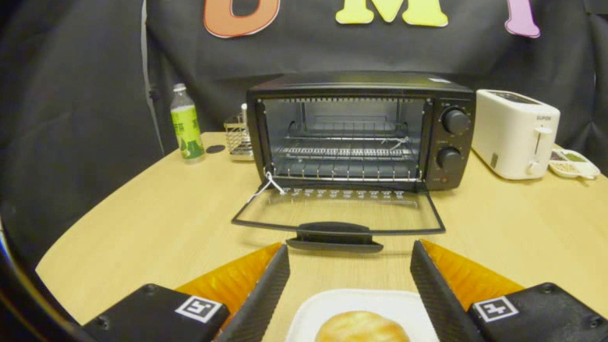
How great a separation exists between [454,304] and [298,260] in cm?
23.8

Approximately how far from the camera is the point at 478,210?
12.60 inches

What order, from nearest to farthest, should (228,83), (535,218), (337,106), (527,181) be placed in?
(535,218)
(527,181)
(337,106)
(228,83)

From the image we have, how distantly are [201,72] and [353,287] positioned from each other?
32.10 inches

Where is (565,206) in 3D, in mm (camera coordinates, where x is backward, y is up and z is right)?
(-261, -86, 442)

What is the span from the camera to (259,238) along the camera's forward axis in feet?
1.10

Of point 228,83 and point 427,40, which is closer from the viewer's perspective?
point 427,40

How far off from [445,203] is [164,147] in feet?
3.22

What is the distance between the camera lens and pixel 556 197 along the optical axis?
0.29 meters

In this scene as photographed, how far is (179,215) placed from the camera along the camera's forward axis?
0.40 m

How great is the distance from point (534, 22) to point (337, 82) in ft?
2.74

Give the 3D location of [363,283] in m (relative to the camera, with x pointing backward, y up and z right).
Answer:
(-0.247, -0.140, 0.058)

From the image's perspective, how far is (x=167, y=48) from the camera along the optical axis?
71.9 centimetres

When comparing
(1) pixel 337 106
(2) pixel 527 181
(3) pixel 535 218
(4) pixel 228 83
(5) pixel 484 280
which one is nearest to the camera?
(5) pixel 484 280

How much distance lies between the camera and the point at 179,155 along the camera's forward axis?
66.4 cm

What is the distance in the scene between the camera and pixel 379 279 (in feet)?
0.81

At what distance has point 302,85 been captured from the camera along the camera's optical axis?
0.34m

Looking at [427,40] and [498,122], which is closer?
[498,122]

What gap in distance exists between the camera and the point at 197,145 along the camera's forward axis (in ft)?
1.90

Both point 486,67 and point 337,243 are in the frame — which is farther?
point 486,67

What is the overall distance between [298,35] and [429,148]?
566mm

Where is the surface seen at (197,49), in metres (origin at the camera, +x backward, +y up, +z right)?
(-0.712, 0.445, -0.379)

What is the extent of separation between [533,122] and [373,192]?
1.046 feet
